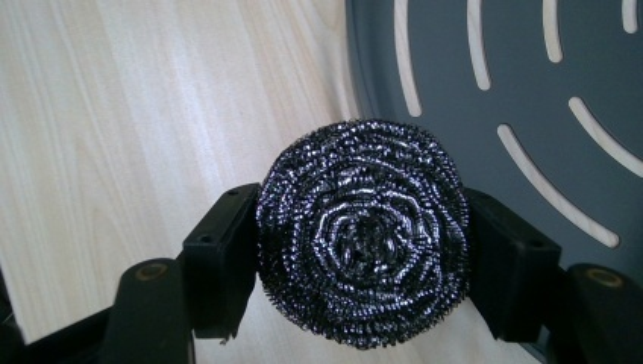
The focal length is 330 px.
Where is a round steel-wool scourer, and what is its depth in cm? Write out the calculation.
Location: (363, 210)
Edges: (259, 240), (465, 229)
Span in the image = sqrt((465 - 259)^2 + (240 - 229)^2) = 206 px
True span: about 4.3 cm
Distance from the camera = focal length * true span / span in the image = 330 * 4.3 / 206 = 6.9 cm
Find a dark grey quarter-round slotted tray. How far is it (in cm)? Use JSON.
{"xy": [596, 75], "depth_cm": 17.6}
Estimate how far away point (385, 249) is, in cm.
6.5
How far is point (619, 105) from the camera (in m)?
0.175
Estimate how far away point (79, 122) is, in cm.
19.9
